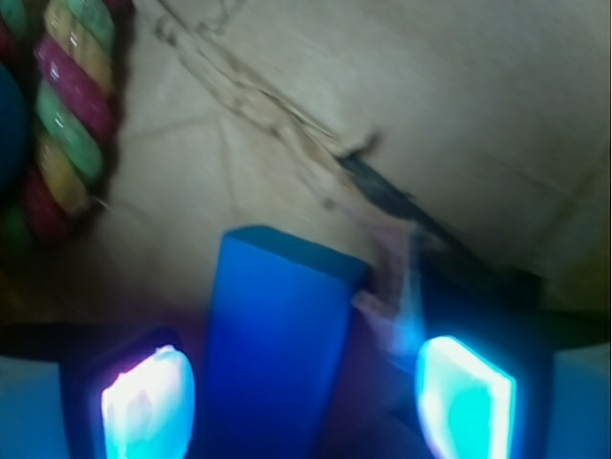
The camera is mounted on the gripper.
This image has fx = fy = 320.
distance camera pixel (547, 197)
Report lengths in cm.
7.1 cm
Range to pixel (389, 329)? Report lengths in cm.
7.9 cm
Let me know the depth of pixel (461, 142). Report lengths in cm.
7.3 cm
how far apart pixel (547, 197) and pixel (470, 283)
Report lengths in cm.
2.7 cm
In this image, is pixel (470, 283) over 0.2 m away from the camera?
nope
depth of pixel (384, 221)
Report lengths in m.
0.078 m
